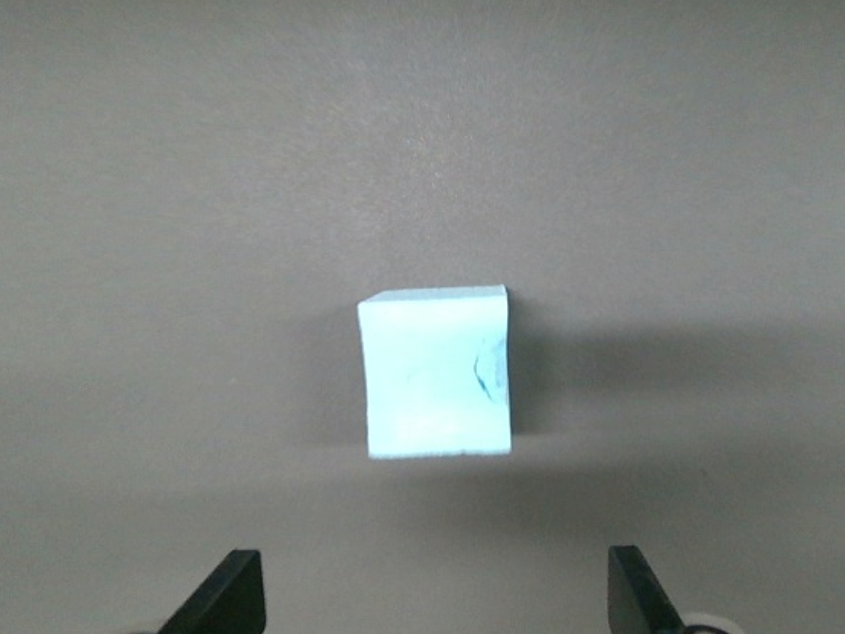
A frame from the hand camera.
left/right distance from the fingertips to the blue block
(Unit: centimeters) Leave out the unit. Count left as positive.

+0.4

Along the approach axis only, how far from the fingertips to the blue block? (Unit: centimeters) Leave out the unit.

7.1

